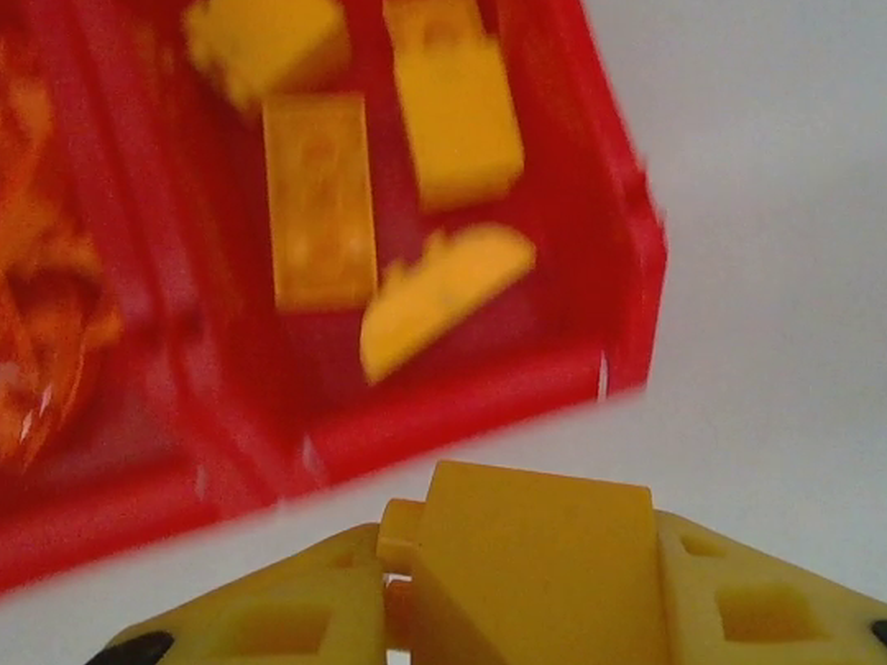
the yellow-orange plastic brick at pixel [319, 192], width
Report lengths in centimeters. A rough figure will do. About 3 centimeters.
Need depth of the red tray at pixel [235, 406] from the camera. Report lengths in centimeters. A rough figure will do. About 15 centimeters.
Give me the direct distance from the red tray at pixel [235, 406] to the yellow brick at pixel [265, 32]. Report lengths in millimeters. About 117 millimeters.
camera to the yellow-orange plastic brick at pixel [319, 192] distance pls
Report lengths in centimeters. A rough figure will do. About 21 centimeters.
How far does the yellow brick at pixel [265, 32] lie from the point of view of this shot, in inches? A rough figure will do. About 8 inches.
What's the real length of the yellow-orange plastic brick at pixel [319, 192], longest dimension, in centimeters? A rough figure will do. About 7 centimeters.
